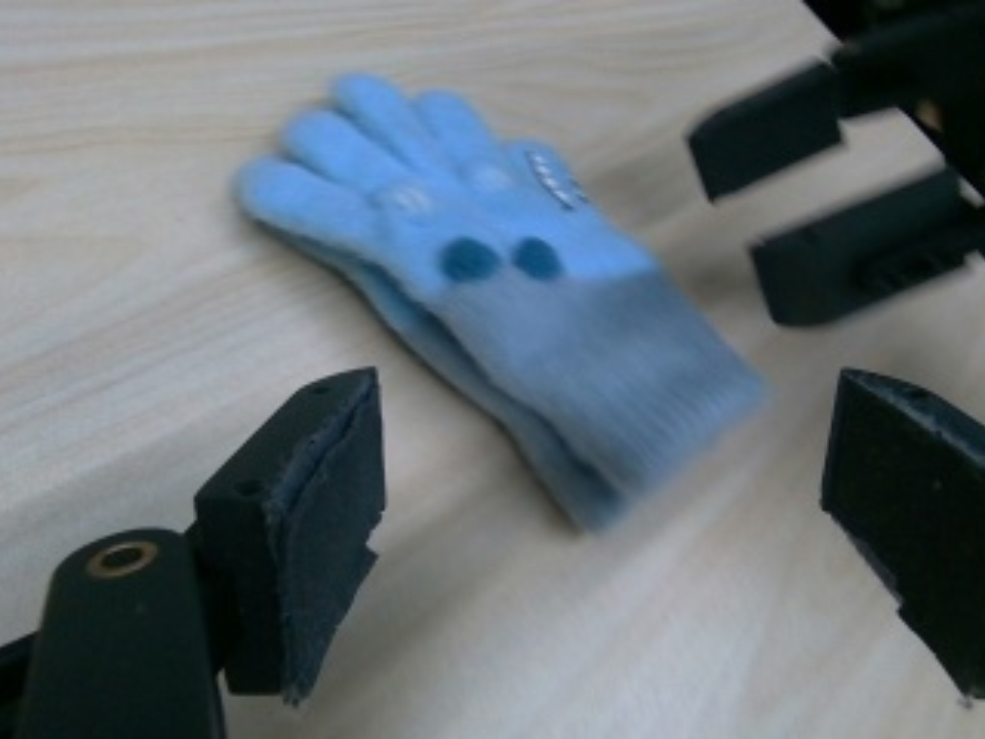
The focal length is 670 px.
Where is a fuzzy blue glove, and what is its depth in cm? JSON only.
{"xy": [537, 306], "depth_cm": 15.7}
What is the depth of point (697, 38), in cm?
31.5
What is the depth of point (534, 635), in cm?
14.3
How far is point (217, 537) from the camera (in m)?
0.066
